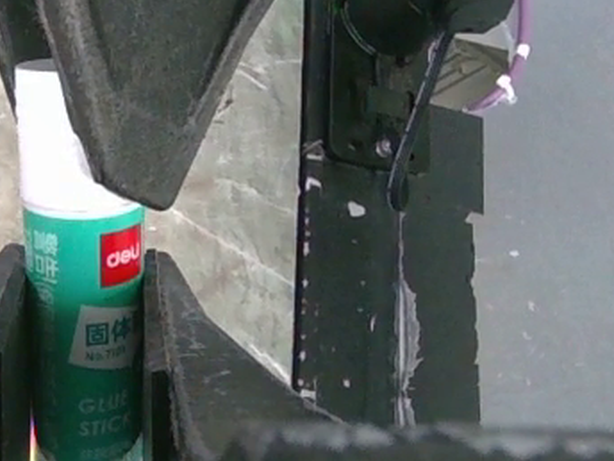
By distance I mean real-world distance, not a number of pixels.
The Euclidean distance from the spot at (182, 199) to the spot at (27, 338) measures 342 mm.
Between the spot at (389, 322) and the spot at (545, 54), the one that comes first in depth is the spot at (389, 322).
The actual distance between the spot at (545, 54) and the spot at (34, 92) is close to 525 mm.
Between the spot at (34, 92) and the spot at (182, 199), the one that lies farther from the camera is the spot at (182, 199).
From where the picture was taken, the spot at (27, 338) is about 93 mm away.
